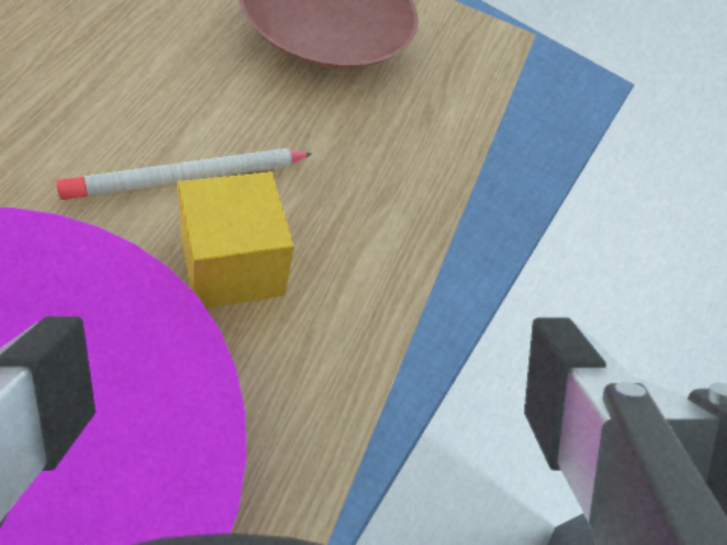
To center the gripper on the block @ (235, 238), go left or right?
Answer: left
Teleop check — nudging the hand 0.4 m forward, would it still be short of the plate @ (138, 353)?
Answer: No
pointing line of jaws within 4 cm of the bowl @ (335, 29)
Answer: No
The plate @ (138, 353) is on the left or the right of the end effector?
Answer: left
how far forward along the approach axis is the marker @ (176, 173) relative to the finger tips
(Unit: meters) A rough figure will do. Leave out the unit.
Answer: 0.25
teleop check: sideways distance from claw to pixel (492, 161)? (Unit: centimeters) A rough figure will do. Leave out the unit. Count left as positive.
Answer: -10
